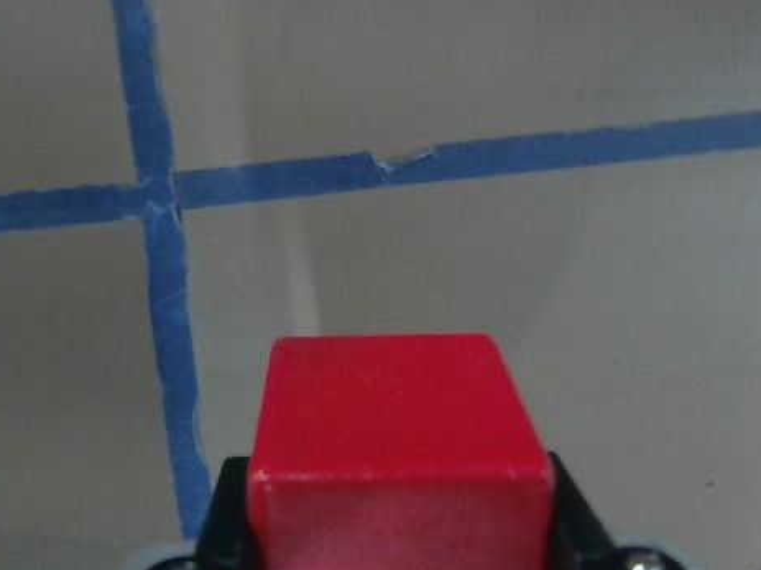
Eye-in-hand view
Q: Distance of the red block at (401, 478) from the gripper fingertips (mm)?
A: The red block at (401, 478) sits 32 millimeters from the gripper's fingertips.
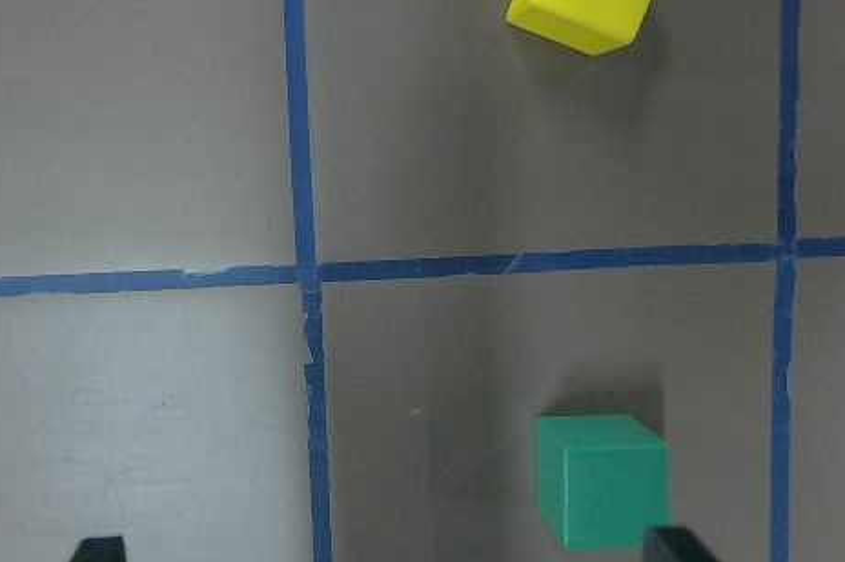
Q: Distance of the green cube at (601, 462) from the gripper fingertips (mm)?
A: The green cube at (601, 462) sits 260 millimeters from the gripper's fingertips.
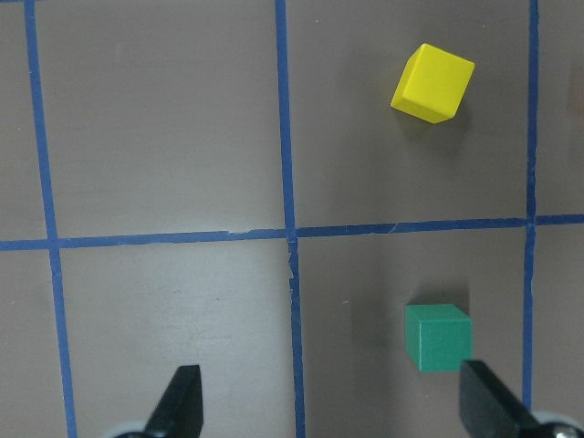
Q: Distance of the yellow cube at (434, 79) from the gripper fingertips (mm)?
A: The yellow cube at (434, 79) sits 288 millimeters from the gripper's fingertips.
